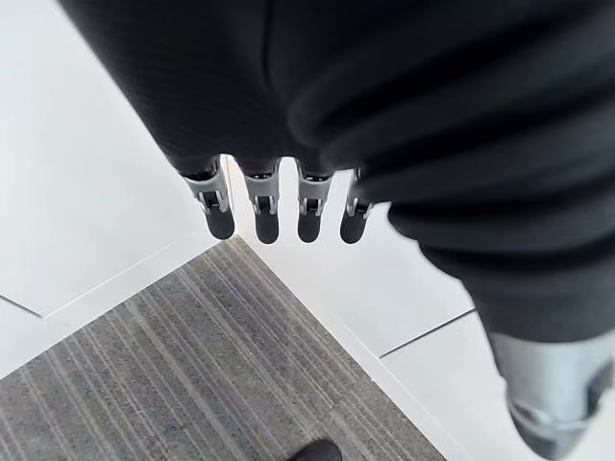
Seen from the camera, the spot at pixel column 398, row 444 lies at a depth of 51.6 centimetres.
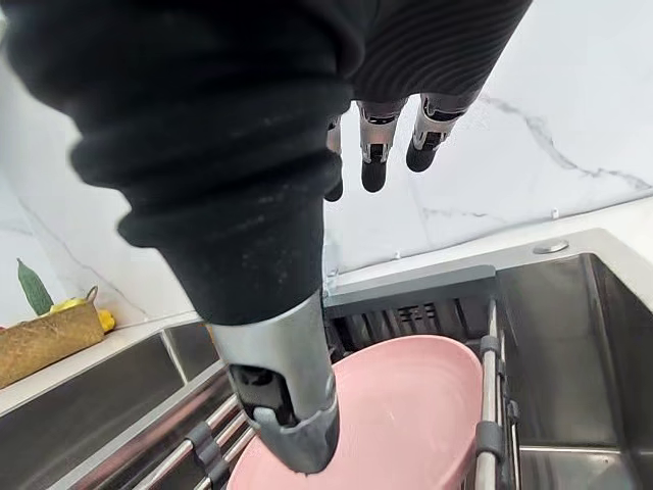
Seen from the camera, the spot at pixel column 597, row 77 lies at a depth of 33.0 centimetres.
